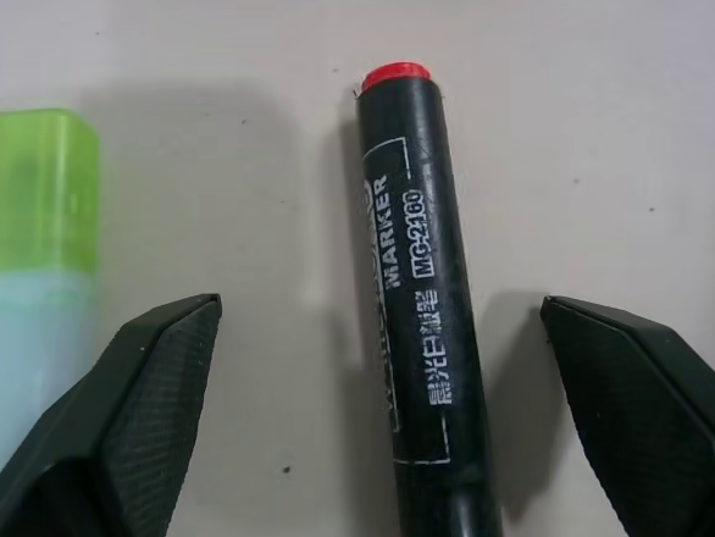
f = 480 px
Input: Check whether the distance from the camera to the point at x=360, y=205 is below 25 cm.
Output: Yes
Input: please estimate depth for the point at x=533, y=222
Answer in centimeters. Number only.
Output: 10.7
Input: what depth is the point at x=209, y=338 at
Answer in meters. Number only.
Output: 0.090
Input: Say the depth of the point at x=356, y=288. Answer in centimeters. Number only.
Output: 10.5
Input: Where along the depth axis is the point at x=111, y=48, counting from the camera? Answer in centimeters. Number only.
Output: 11.8
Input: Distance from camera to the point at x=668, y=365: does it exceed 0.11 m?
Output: No
